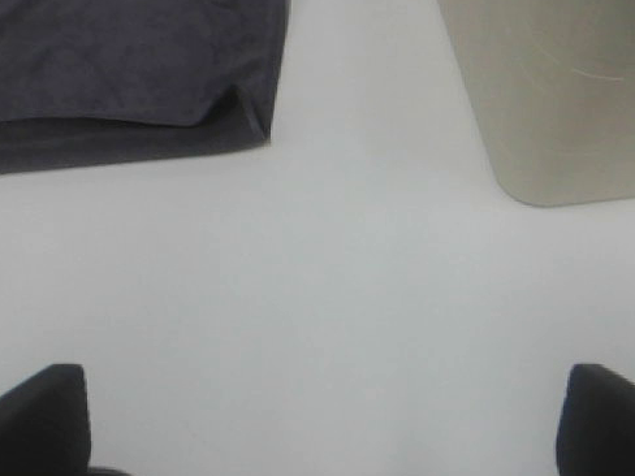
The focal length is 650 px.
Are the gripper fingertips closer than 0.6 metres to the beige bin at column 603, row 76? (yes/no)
yes
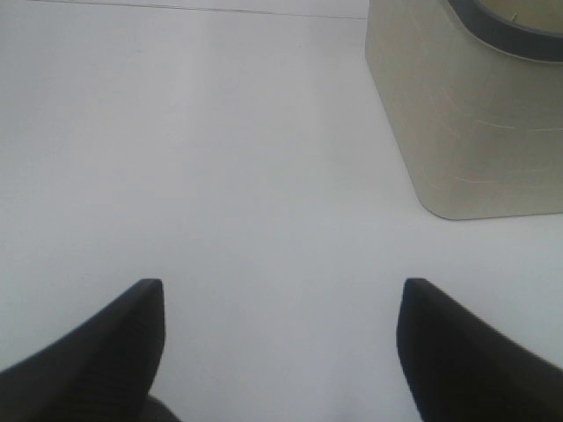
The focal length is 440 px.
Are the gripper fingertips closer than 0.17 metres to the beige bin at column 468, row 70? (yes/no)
no
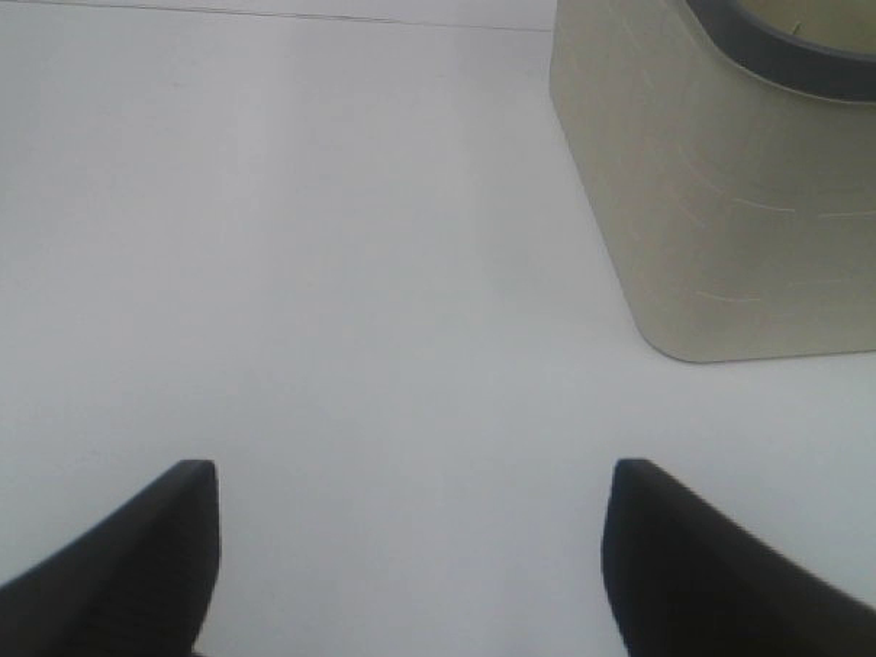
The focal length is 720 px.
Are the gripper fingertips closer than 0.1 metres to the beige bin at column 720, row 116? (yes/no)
no
